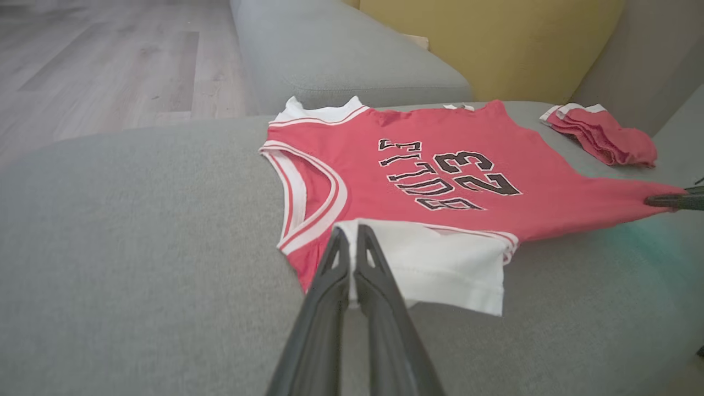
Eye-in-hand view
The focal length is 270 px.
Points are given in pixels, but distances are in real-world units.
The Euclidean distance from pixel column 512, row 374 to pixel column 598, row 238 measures 21 cm.
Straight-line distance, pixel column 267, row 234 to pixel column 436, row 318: 16 cm.
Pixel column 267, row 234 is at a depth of 24 cm.
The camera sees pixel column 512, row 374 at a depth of 20 cm.
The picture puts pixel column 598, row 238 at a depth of 30 cm.
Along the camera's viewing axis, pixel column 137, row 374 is 16 cm out.
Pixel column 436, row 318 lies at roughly 21 cm from the camera.
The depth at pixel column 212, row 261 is 22 cm.
